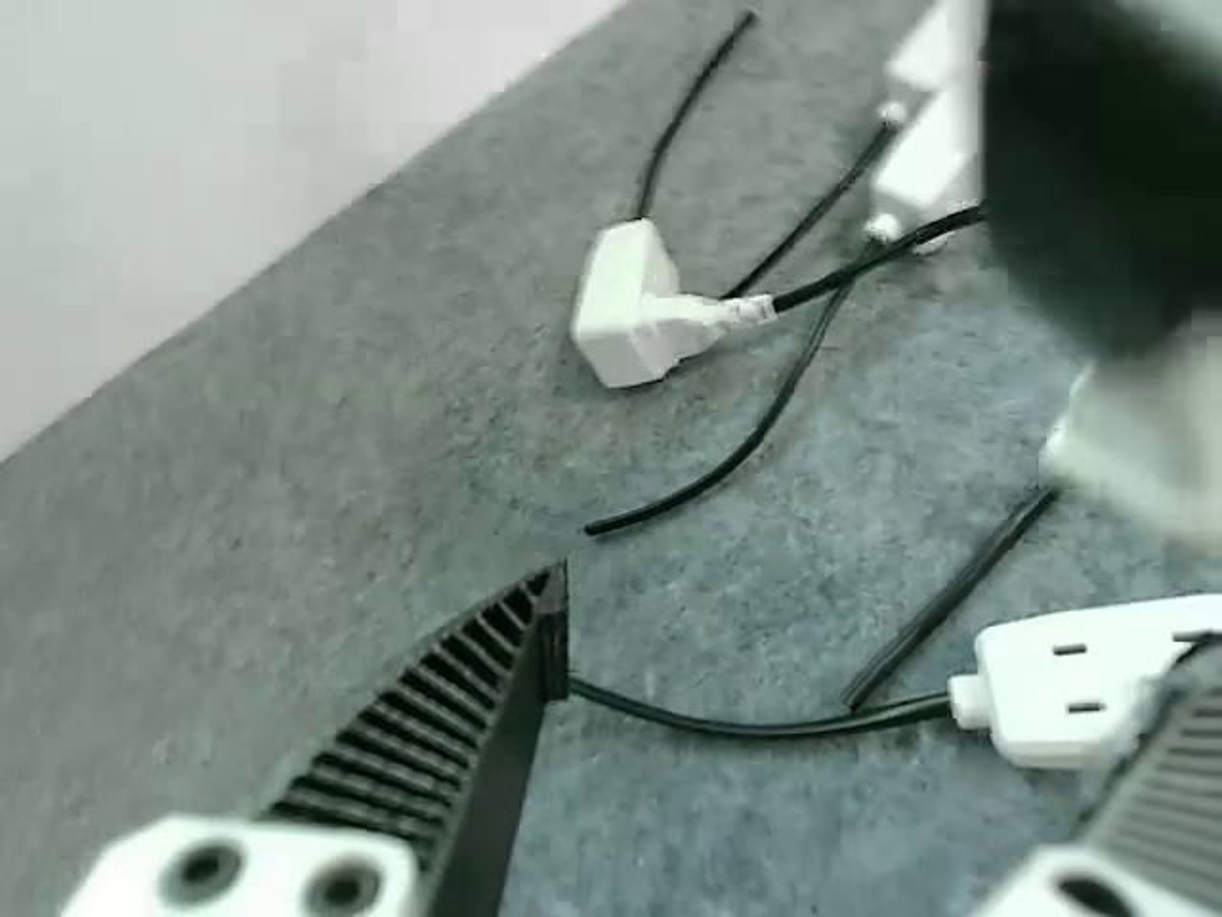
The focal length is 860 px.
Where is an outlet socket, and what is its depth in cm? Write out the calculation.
Position in the image: (1079, 690)
Opposite edges: (1080, 611), (1099, 755)
Span in the image = sqrt((1099 - 1080)**2 + (755 - 611)**2) = 145 px
Physical span ~ 2.8 cm
Distance = focal length * physical span / span in the image = 860 * 2.8 / 145 = 16.6 cm
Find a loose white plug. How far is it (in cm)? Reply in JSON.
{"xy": [629, 329], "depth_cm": 25.4}
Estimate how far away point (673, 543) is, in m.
0.25
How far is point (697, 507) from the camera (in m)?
0.25
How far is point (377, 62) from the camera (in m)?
0.38
